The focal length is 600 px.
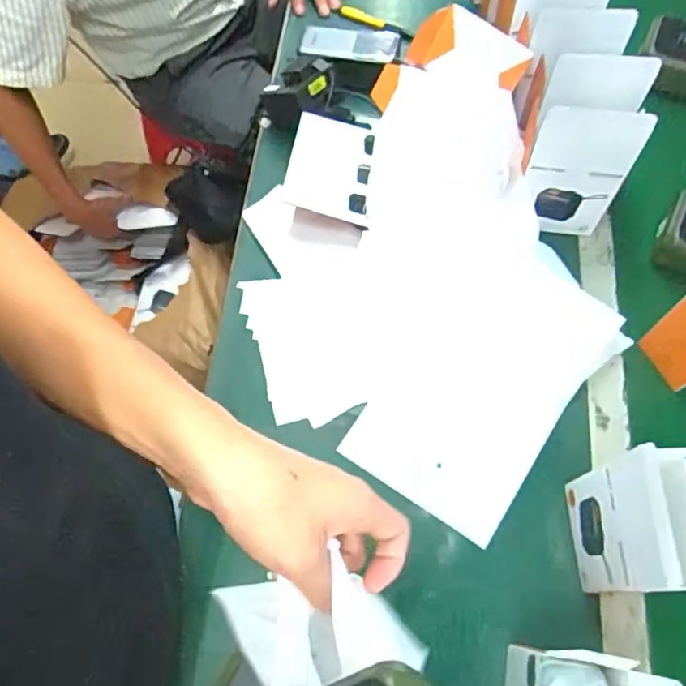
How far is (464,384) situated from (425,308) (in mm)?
90

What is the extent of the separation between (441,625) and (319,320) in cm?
32.3

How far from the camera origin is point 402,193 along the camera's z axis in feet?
2.088

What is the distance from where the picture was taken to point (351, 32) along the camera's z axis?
0.776 m

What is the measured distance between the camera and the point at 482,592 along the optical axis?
1.807ft

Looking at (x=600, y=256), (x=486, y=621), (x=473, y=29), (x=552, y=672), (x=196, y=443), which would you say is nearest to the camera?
(x=196, y=443)

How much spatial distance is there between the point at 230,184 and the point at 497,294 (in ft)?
2.267

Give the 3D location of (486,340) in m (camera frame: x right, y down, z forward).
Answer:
(0.151, -0.003, 0.630)

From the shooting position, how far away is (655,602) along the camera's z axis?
1.922 feet

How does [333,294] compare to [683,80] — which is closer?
[333,294]

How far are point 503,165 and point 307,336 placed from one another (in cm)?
27.2

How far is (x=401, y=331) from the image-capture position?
0.642m

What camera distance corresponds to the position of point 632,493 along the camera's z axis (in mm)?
449

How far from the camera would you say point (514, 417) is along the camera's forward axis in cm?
61.2

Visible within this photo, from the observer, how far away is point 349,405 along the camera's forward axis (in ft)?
2.052

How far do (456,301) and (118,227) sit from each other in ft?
2.542

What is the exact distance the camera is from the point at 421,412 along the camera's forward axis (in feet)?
2.050

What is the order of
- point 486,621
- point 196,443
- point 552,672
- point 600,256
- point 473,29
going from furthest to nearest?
point 600,256 > point 473,29 > point 486,621 > point 552,672 > point 196,443

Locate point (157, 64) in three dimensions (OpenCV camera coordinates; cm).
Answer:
(-34.0, -51.2, 110.3)

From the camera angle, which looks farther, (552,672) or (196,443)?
(552,672)

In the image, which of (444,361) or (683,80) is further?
(683,80)

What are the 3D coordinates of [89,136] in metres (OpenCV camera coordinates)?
(-0.730, -0.594, 1.730)

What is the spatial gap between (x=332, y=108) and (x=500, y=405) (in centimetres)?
38.8
